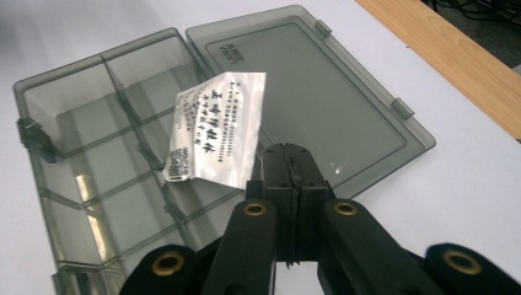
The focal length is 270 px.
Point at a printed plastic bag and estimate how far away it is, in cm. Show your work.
Location: (218, 111)
Edges: (206, 179), (222, 74)
Size in pixels = √((222 - 206)² + (179 - 74)²) = 106 px
Actual size ≈ 7.3 cm
Distance from the camera = focal length · actual size / size in pixels = 270 · 7.3 / 106 = 18.6 cm
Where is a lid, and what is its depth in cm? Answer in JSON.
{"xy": [332, 113], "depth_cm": 24.1}
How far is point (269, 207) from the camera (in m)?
0.071
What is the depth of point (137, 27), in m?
0.287
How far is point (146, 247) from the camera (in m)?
0.187
